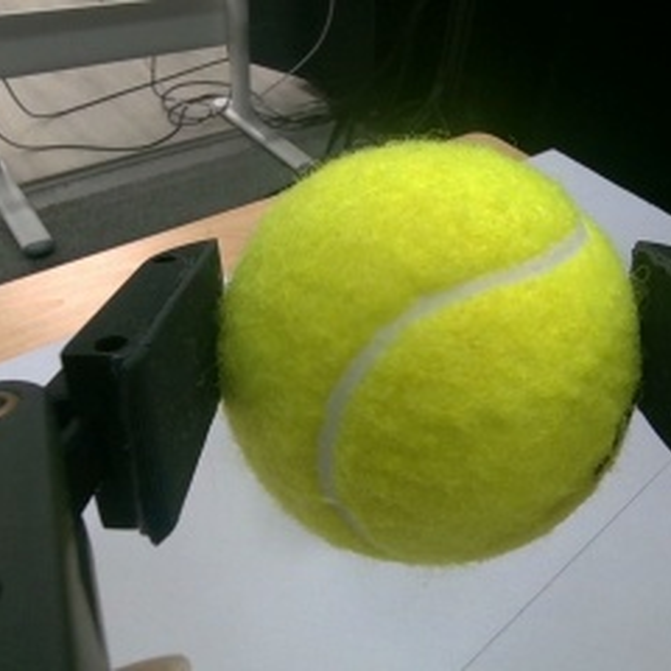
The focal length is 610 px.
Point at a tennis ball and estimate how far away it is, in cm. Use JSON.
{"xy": [431, 348], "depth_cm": 7.8}
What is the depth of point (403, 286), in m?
0.079
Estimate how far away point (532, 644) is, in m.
0.284
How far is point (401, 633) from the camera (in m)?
0.280
